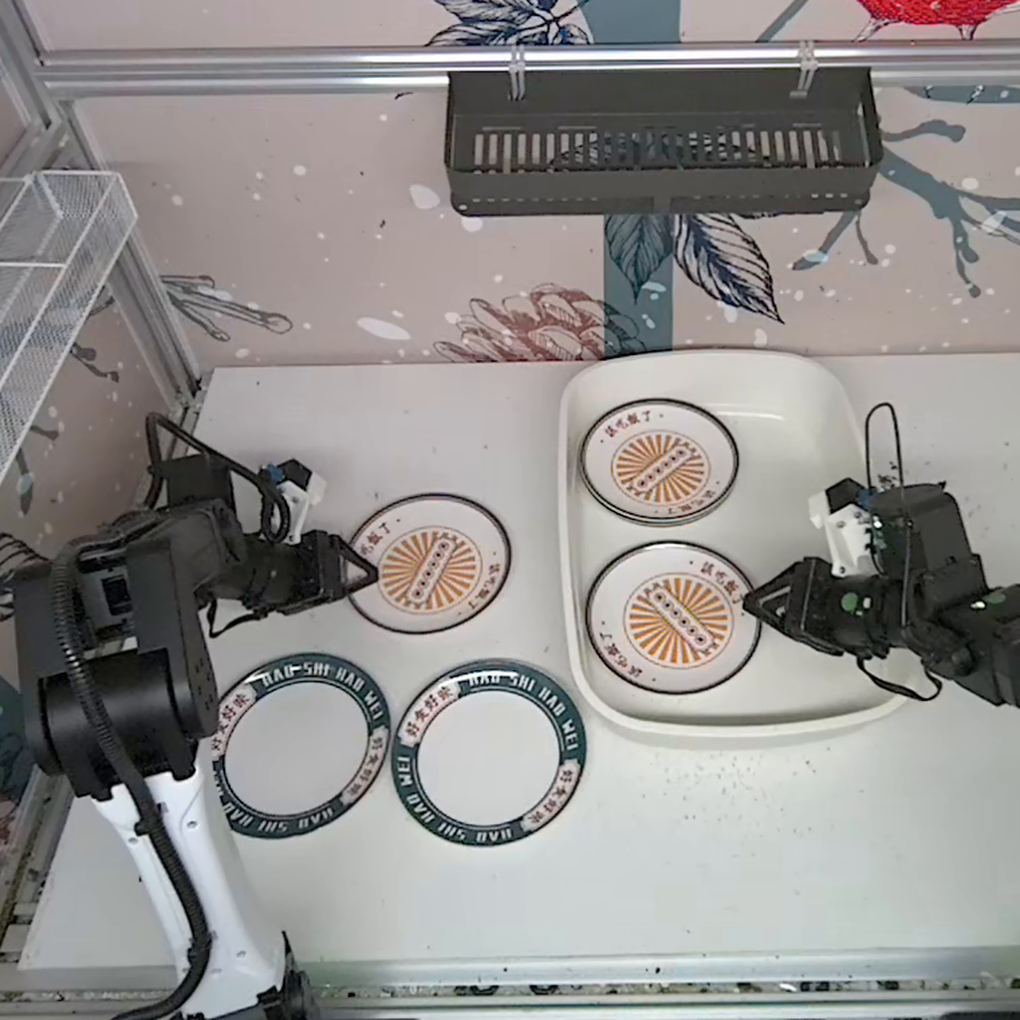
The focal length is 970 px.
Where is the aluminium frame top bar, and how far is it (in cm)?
(62, 67), 94.4 cm
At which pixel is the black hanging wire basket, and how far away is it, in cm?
(515, 144), 95.6 cm
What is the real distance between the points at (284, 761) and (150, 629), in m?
0.388
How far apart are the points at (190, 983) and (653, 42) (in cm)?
88.2
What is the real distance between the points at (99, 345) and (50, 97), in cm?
27.7
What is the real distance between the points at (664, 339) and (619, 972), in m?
0.726
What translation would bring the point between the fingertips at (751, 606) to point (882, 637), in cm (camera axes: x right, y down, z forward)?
8.3, 0.5, -12.9
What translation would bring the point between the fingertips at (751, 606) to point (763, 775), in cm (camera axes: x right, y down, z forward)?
1.3, 15.9, 1.0
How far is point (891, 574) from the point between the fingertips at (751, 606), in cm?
18.3
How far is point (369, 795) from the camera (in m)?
0.881
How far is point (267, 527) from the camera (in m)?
0.921
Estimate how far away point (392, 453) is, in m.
1.151
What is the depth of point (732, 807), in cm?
88.8
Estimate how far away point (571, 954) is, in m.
0.812
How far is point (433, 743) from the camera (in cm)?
91.7
